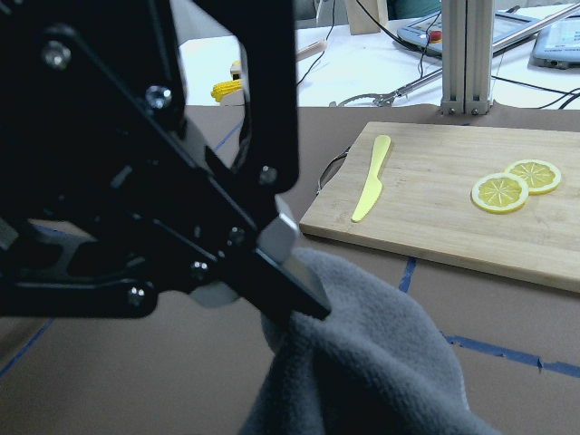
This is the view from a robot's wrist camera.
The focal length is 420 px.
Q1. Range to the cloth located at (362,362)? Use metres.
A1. roughly 0.134 m

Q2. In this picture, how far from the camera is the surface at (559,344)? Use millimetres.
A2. roughly 349 mm

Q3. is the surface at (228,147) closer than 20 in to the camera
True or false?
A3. false

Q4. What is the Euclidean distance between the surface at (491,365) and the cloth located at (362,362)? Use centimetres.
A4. roughly 27.3 cm

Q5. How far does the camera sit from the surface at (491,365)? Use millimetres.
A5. roughly 351 mm

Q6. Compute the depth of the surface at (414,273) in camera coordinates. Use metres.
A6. roughly 0.441 m

